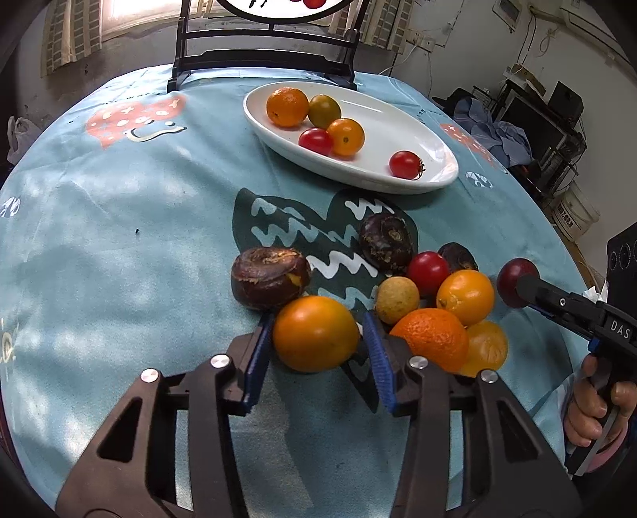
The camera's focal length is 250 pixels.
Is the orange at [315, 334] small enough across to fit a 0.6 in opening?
No
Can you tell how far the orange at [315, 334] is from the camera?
I'd say 9.5 cm.
